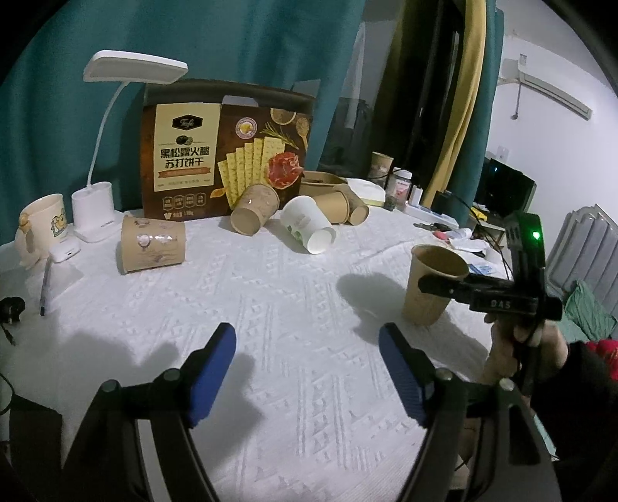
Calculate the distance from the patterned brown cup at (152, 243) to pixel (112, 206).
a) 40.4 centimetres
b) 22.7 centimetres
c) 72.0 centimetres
b
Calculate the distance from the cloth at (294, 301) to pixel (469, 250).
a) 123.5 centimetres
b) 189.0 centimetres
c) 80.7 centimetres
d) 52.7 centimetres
d
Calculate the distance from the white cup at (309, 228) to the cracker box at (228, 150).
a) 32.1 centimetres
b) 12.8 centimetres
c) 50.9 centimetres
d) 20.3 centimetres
d
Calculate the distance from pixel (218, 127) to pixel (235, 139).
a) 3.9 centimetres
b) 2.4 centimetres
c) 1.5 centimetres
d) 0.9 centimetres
a
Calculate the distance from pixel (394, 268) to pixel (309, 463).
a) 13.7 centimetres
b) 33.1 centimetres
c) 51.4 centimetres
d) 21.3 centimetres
b
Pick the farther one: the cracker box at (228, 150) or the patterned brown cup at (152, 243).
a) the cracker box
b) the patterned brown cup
a
